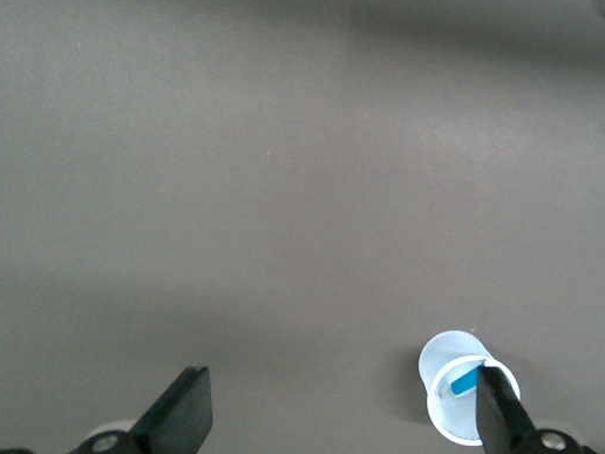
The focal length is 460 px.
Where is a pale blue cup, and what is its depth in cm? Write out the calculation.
Position in the image: (444, 357)
Edges: (430, 418), (491, 356)
Span in the image = √((491 - 430)² + (418 - 356)²) = 87 px
Actual span ≈ 8.5 cm
Distance = focal length × actual span / span in the image = 460 × 8.5 / 87 = 44.9 cm
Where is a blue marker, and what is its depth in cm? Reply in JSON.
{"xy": [462, 381], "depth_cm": 47.7}
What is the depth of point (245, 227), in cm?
51.5
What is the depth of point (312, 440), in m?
0.537
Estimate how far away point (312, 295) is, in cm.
52.3
